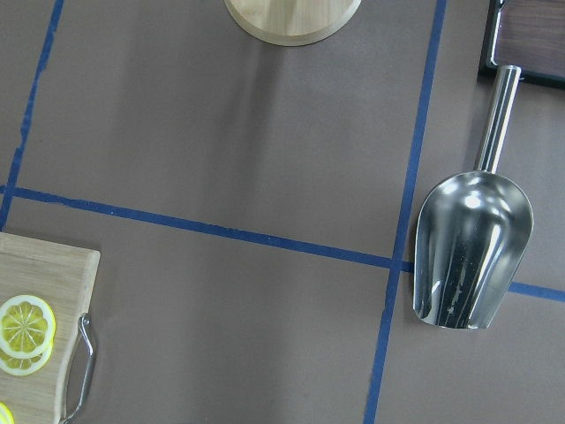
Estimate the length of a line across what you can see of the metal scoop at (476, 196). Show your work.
True size ≈ 8.4 cm
Opposite edges: (441, 182), (533, 220)
Apparent size = √((533 - 441)² + (220 - 182)²) = 100 px
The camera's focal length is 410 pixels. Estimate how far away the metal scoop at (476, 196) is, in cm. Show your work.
Depth = focal length × true size / apparent size = 410 × 8.4 / 100 = 34.4 cm
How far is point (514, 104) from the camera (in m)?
0.407
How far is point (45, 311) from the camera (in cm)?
38.7
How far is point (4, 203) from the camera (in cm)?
42.1
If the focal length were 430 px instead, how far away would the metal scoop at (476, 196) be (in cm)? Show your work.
Depth = focal length × true size / apparent size = 430 × 8.4 / 100 = 36.1 cm
